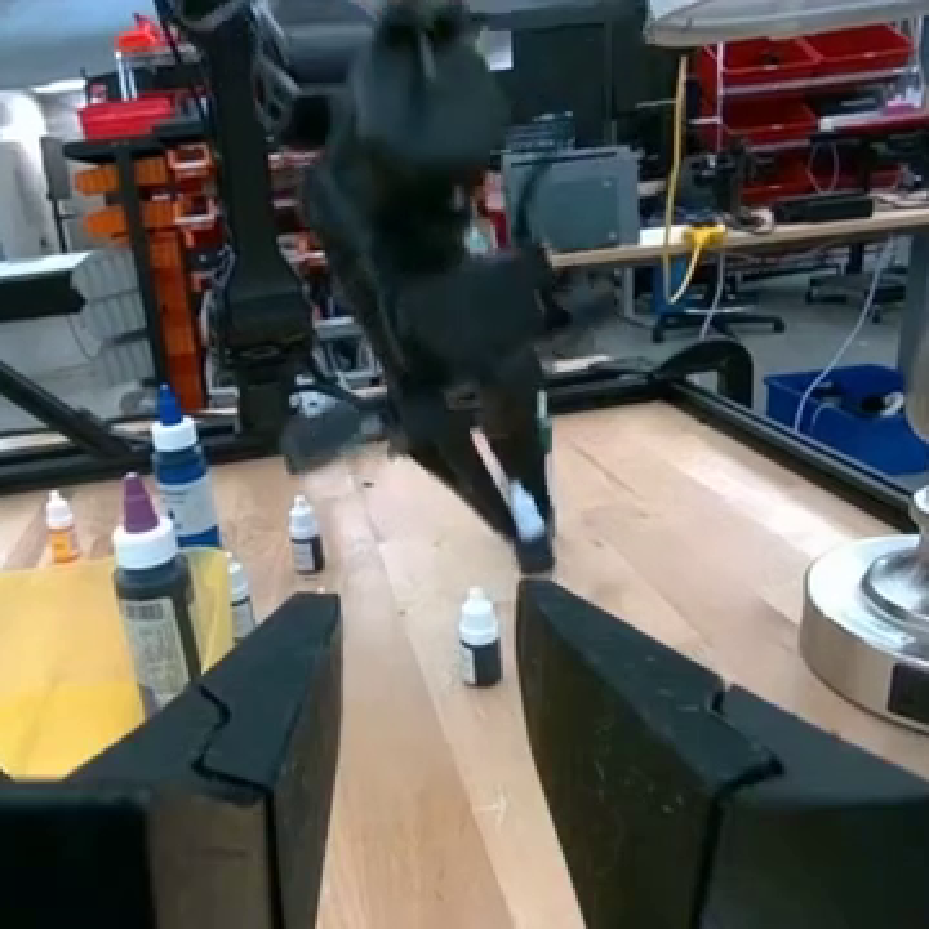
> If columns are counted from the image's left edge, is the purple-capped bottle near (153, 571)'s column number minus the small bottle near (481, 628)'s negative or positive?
Negative
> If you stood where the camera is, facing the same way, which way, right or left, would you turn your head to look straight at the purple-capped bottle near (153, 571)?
Left
